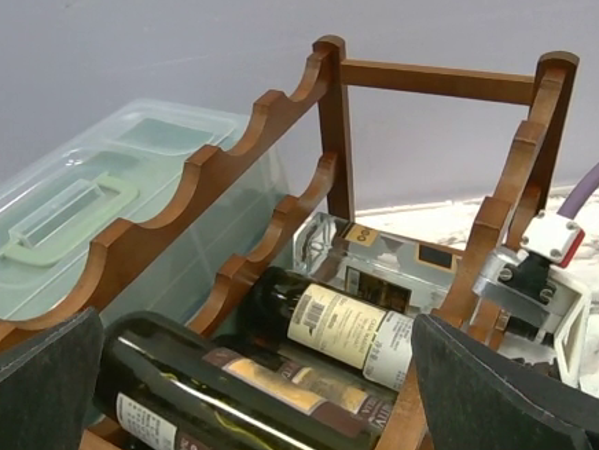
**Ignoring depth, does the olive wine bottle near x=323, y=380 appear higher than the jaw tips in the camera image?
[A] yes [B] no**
B

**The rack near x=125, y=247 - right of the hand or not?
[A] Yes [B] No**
B

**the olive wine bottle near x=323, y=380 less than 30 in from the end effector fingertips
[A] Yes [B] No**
A

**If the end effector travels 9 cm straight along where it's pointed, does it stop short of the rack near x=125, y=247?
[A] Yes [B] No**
A

